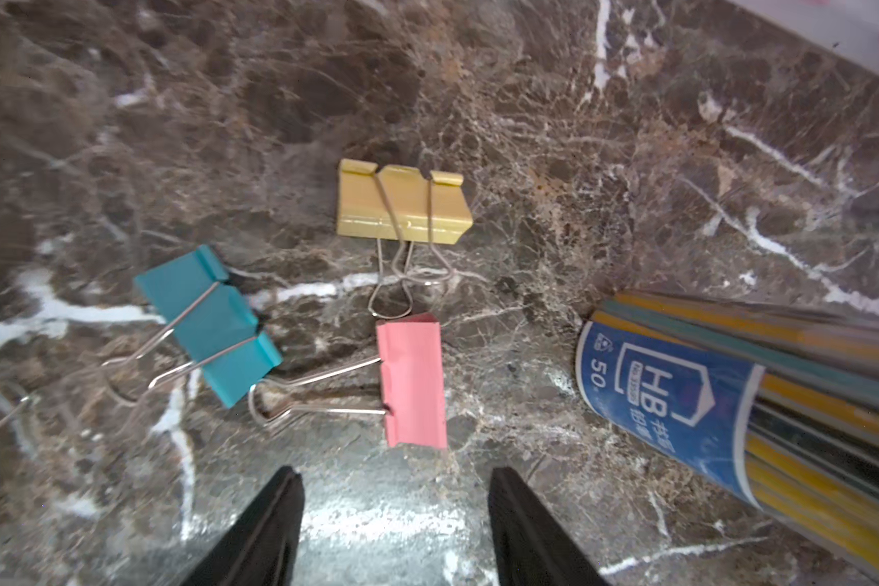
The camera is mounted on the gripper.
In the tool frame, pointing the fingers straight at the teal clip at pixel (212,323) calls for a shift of 6.6 cm left and 2.3 cm up.
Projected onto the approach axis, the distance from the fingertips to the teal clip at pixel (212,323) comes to 4.3 cm.
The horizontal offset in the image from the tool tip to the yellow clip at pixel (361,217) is 1.3 cm left.
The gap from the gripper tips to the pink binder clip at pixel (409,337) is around 5.4 cm.
